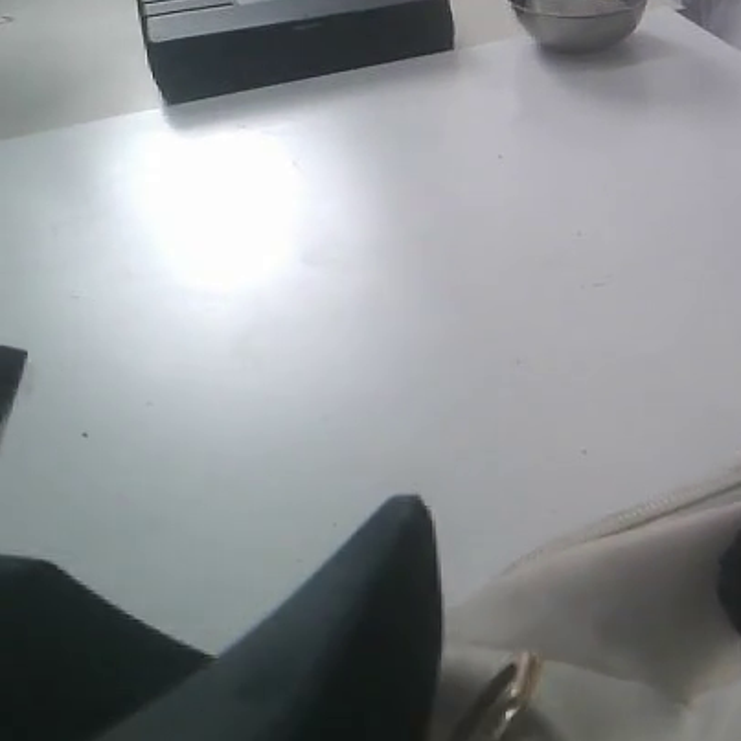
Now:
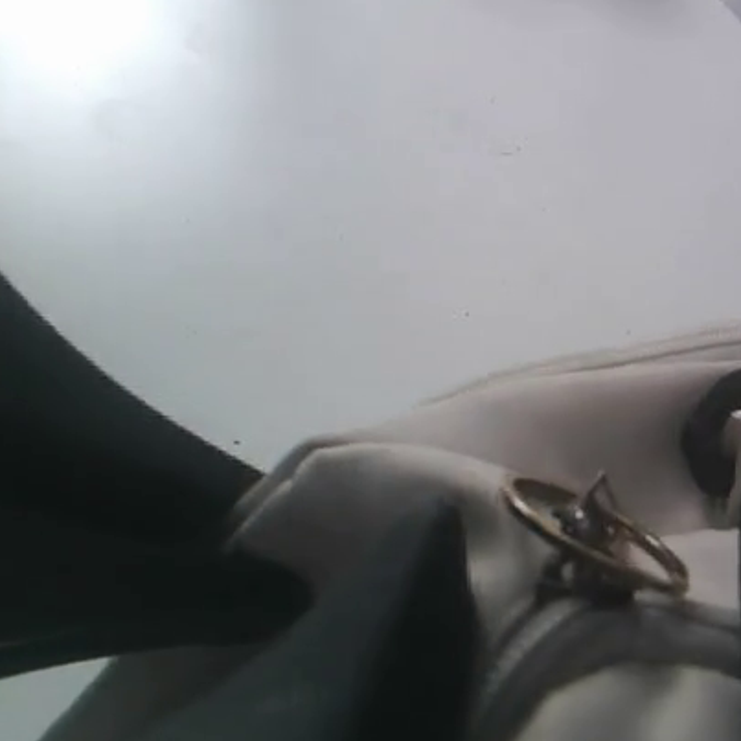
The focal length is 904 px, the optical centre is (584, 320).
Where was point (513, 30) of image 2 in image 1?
[589, 166]
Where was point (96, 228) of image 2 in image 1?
[250, 446]
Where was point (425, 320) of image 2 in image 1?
[548, 466]
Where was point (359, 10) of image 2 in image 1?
[447, 187]
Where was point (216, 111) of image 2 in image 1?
[337, 313]
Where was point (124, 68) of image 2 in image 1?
[256, 295]
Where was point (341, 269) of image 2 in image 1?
[464, 433]
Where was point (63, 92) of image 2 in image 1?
[209, 330]
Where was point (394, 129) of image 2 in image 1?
[493, 289]
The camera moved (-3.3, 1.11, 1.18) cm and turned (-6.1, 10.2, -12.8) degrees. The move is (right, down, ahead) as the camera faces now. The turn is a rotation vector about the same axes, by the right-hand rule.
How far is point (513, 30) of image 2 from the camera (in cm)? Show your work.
Same point in image 1: (589, 166)
Lens distortion: small
Without the rotation = (589, 166) rotated by (6.1, -10.2, 12.8) degrees = (472, 50)
Shift in x = 472 - 513 = -41 px
Pixels from centre = 472 - 584 = -112 px
Depth = (focal length · move right - pixels from centre · move ahead) / shift = (904 · (-3.3) - (-112) · 1.18) / (-41) = (-2983.2 - (-132.16)) / (-41) = -2851.04 / (-41) = 69.5 cm
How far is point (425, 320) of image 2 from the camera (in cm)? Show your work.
Same point in image 1: (548, 466)
Lens distortion: small
Without the rotation = (548, 466) rotated by (6.1, -10.2, 12.8) degrees = (365, 342)
Shift in x = 365 - 425 = -60 px
Pixels from centre = 365 - 584 = -219 px
Depth = (focal length · move right - pixels from centre · move ahead) / shift = (904 · (-3.3) - (-219) · 1.18) / (-60) = (-2983.2 - (-258.42)) / (-60) = -2724.78 / (-60) = 45.4 cm
